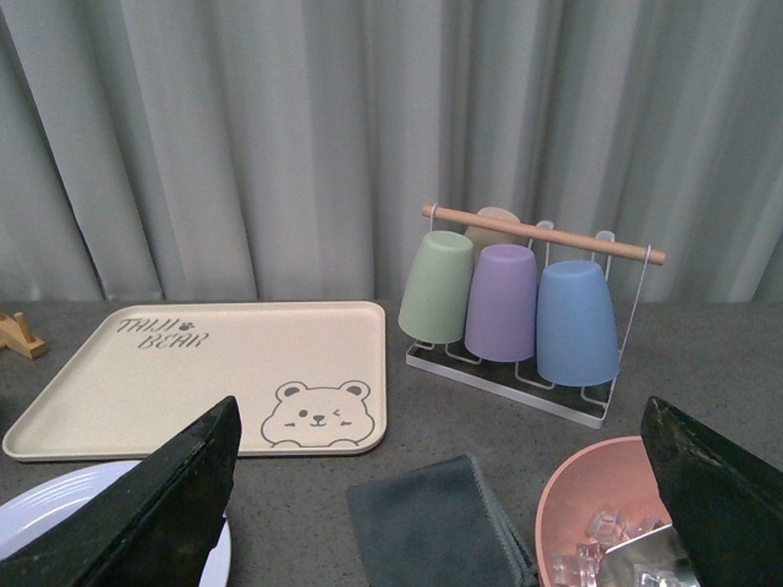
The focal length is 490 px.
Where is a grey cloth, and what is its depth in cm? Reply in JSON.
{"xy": [433, 526], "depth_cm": 39.5}
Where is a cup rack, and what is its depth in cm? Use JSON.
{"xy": [518, 382], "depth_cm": 55.3}
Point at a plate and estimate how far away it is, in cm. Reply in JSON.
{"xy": [33, 513], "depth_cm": 39.0}
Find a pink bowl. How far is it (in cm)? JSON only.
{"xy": [607, 476], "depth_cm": 36.2}
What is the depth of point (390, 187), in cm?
67.2
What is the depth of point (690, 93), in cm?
60.4
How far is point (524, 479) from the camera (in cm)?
44.3
